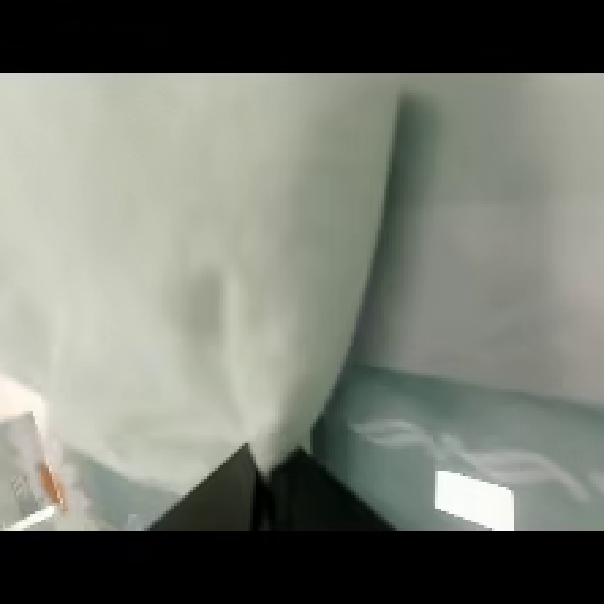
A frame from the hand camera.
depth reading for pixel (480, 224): 5.3 inches
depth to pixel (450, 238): 5.6 inches
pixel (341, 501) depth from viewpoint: 5.6 inches
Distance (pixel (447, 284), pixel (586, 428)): 1.7 inches
